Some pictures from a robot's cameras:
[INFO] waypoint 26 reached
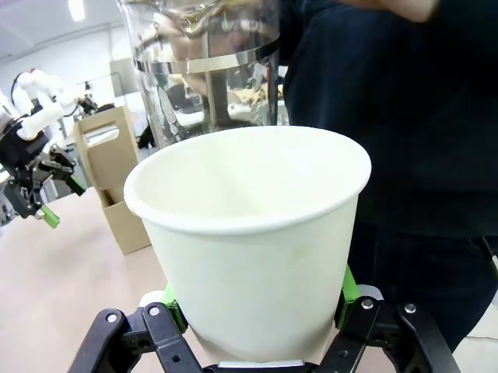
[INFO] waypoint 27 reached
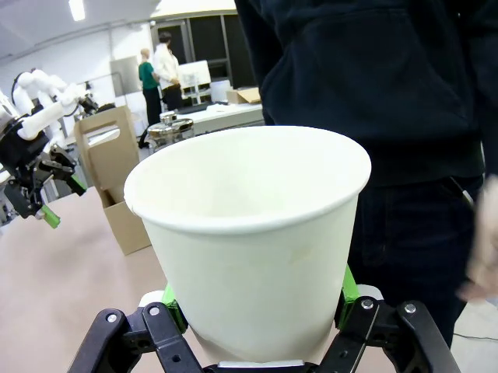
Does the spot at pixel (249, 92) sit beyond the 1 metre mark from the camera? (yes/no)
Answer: Yes.
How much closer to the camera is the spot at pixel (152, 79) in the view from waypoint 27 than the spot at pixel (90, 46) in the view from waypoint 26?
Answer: 0.68 metres.
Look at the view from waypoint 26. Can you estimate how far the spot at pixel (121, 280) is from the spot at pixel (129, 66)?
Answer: 6.24 metres.
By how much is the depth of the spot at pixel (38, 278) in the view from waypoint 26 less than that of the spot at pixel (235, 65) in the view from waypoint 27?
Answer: 6.00 metres.
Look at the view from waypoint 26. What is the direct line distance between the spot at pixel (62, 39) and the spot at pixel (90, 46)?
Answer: 0.69 metres.
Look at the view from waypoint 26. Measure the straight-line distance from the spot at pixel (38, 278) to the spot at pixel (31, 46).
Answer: 6.22 metres.
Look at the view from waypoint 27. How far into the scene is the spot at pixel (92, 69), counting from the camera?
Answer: 5.01 metres.
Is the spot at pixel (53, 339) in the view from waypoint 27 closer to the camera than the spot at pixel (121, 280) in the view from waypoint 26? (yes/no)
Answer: Yes.
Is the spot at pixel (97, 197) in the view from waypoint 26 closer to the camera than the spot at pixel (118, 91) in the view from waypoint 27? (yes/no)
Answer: Yes.
